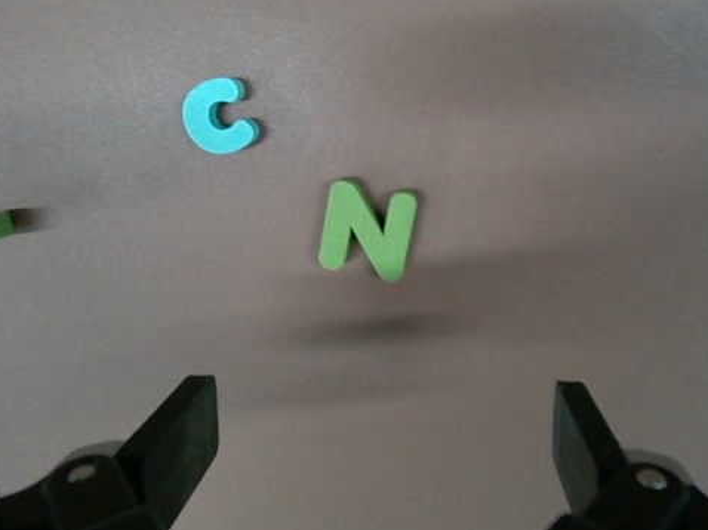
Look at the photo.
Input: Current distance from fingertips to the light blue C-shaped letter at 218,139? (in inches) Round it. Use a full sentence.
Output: The gap from the gripper tips to the light blue C-shaped letter at 218,139 is around 4 inches.
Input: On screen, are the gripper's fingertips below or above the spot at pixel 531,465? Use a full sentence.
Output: The gripper's fingertips appear above the spot at pixel 531,465 in the image.
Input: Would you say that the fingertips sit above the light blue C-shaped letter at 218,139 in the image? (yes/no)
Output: No.
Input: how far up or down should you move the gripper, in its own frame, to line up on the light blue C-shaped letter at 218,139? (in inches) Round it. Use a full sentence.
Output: The TCP, moving up or down in gripper coordinates to center on the light blue C-shaped letter at 218,139, needs to go 3 inches up.
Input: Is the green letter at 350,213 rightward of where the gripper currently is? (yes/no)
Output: No
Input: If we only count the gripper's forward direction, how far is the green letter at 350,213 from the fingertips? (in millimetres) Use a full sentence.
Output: Projected onto the approach axis, the distance from the fingertips to the green letter at 350,213 comes to 35 millimetres.
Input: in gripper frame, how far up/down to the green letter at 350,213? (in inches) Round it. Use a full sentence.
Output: The up/down offset of the green letter at 350,213 from the tool axis, in the gripper frame, is 2 inches up.
